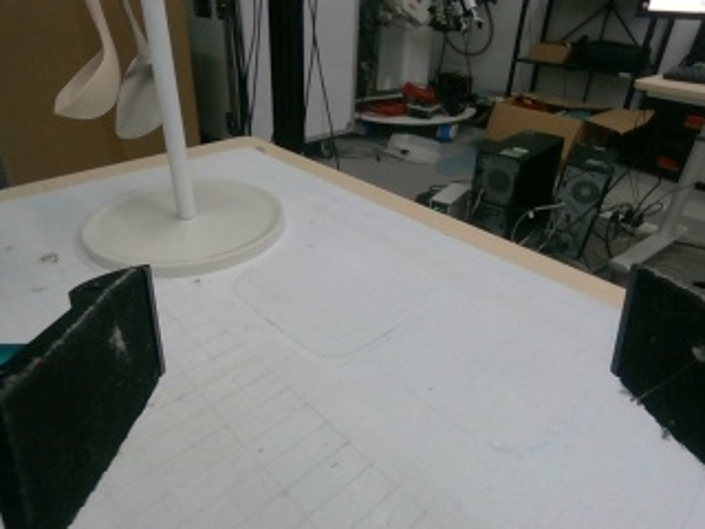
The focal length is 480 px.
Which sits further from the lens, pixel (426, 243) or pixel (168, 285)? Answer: pixel (426, 243)
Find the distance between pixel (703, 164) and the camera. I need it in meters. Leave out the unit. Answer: 1.654
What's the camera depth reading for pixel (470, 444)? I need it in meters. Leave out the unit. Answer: 0.290
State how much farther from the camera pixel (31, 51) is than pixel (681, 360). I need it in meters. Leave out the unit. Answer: 1.448
